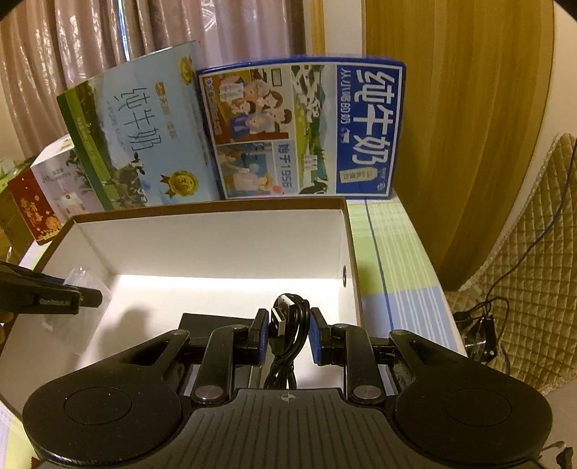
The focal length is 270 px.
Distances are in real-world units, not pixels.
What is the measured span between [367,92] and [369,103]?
0.016 metres

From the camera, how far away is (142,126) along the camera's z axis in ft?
0.981

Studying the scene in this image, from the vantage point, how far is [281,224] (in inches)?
10.33

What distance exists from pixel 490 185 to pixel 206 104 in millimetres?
665

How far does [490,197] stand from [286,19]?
1.053 meters

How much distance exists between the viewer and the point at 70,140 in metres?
0.315

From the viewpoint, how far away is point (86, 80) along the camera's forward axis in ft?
0.753

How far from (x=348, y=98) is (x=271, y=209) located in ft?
0.662

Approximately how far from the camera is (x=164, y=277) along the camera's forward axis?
340mm

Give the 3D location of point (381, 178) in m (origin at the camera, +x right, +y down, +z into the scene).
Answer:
(0.148, -0.113, 0.400)

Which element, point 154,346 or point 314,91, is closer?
point 154,346

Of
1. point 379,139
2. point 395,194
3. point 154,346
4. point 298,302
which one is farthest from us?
point 395,194

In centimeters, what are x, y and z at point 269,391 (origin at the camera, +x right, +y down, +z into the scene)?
(-0.4, 3.3, 5.7)

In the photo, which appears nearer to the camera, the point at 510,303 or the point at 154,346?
the point at 154,346

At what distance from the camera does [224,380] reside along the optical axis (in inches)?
2.42

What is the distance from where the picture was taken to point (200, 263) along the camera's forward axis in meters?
0.313

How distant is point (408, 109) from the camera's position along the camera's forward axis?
1.343 feet

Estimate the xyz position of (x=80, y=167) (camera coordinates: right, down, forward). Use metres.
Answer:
(-0.334, -0.131, 0.324)

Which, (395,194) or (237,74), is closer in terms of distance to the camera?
(237,74)

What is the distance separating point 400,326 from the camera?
27.0 cm

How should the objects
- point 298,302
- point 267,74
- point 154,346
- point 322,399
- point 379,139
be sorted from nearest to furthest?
point 322,399, point 154,346, point 298,302, point 267,74, point 379,139

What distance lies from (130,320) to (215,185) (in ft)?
0.776

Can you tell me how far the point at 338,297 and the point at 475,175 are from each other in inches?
19.76
